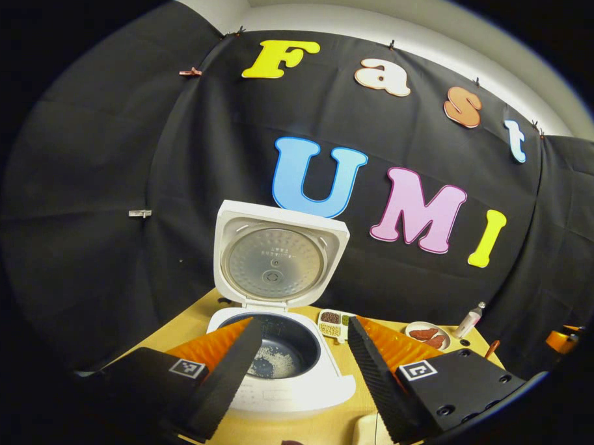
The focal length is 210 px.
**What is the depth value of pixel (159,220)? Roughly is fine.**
753 millimetres

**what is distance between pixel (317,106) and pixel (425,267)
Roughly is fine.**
808 millimetres

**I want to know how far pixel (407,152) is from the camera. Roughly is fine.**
636 millimetres

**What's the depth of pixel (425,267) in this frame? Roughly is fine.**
691 millimetres

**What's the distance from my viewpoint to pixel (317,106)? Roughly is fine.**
642 millimetres

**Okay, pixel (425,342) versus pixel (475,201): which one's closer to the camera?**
pixel (425,342)

